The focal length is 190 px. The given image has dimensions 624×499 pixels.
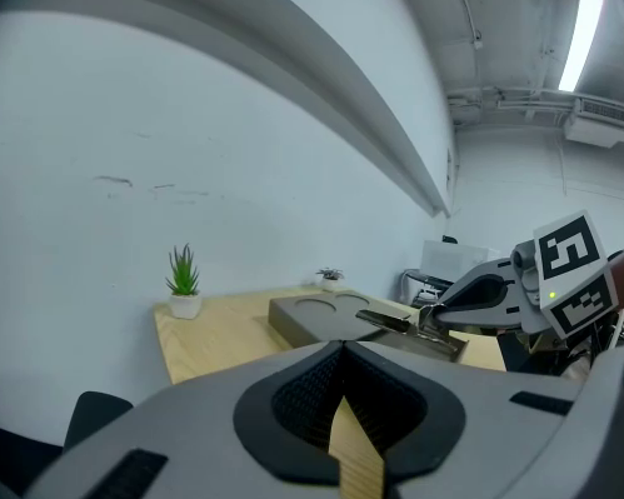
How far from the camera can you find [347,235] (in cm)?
83.1

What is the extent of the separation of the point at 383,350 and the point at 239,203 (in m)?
0.48

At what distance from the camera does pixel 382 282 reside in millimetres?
1193

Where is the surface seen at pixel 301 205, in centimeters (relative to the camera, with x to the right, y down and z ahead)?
(-3.5, -14.6, 62.6)

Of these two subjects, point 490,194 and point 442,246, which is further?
point 490,194

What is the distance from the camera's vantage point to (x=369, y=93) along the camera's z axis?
0.57 metres

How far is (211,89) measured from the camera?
0.36m

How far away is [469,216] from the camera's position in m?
2.35

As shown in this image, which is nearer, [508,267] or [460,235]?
[508,267]

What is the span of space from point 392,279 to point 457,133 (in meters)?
3.30

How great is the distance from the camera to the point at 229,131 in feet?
1.38

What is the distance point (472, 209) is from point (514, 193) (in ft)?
2.44

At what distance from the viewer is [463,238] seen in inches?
95.16

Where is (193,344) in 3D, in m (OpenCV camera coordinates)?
(-0.187, 0.145, 0.257)

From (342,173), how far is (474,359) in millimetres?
753

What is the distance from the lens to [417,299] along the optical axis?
1.94 metres

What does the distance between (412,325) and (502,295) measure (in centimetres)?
11.1

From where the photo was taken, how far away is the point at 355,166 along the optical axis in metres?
0.81

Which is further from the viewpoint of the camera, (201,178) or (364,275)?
(364,275)

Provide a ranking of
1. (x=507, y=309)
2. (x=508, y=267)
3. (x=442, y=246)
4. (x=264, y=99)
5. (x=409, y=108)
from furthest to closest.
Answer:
(x=442, y=246), (x=409, y=108), (x=264, y=99), (x=508, y=267), (x=507, y=309)

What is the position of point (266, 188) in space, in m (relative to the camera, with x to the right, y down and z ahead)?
(-0.131, -0.173, 0.525)

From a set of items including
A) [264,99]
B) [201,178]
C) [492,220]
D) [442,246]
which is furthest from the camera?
[492,220]

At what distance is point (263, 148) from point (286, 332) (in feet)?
1.54
